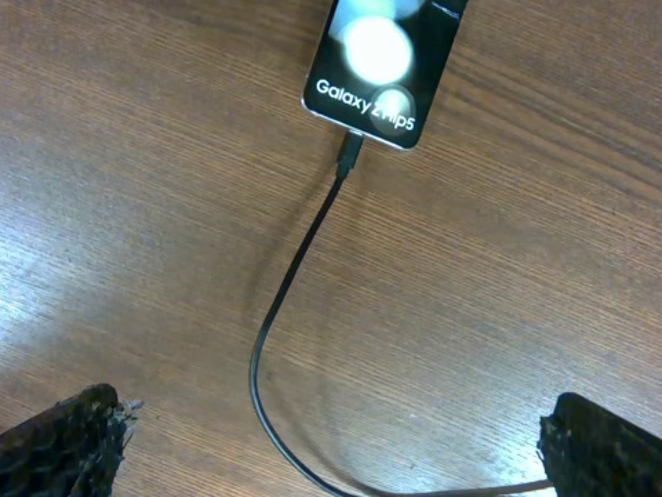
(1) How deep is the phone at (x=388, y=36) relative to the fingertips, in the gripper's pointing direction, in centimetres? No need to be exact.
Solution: 21 cm
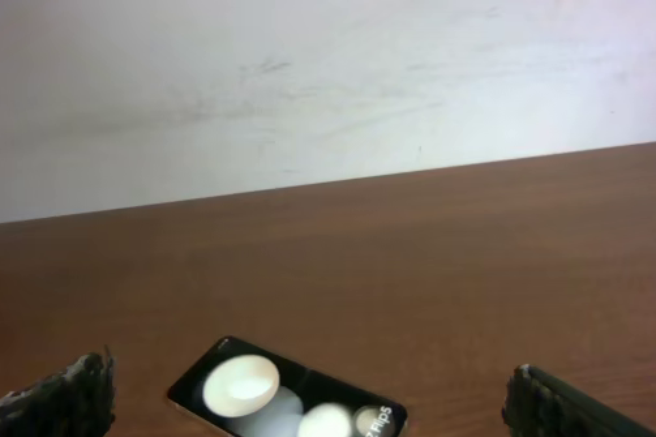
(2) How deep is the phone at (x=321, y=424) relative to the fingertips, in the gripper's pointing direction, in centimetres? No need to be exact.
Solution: 12 cm
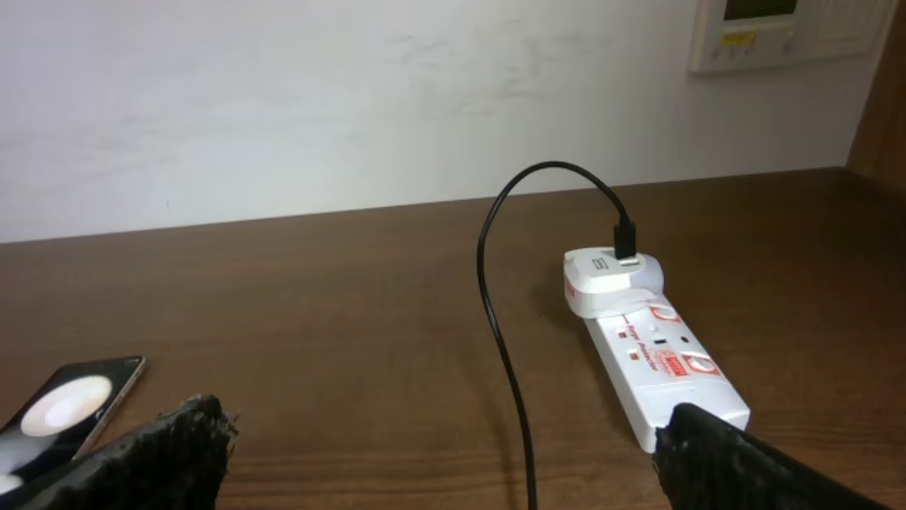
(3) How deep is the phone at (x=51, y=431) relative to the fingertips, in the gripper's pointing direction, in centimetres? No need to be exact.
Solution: 17 cm
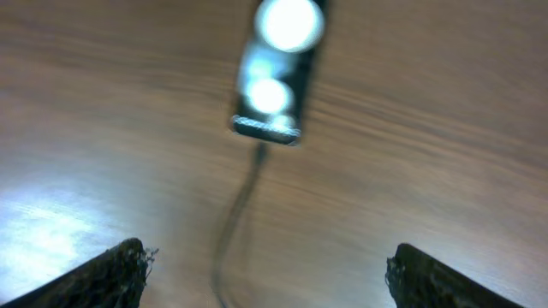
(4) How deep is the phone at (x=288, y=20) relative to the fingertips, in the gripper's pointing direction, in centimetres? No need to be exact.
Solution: 24 cm
